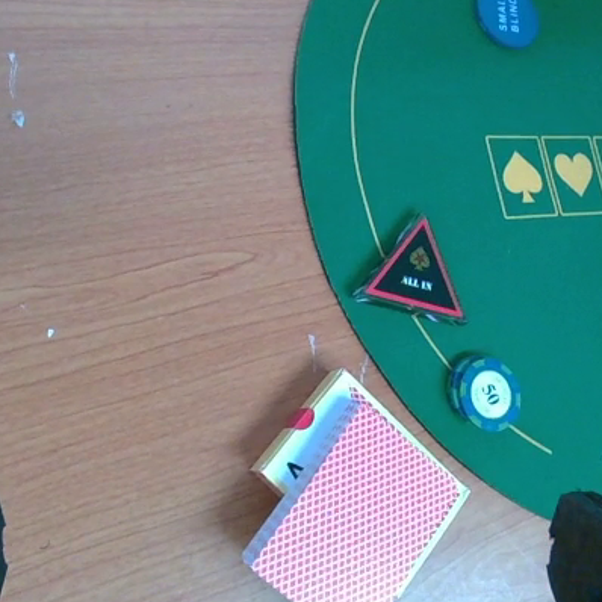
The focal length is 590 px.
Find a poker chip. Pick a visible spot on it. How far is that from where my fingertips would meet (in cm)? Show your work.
Where the fingertips would meet: pixel (277, 529), depth ≈ 9.5 cm
Poker chip: pixel (487, 392), depth ≈ 32.2 cm
Ahead = object depth - fingertip depth = 32.2 - 9.5 = 22.7 cm
Right of the fingertips ≈ 11.7 cm
Down from the fingertips ≈ 0.7 cm
Total distance = √(ahead² + right² + down²) = √(22.7² + 11.7² + 0.7²) = 25.5 cm
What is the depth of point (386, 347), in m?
0.320
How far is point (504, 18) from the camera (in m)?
0.392
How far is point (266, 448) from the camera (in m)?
0.290
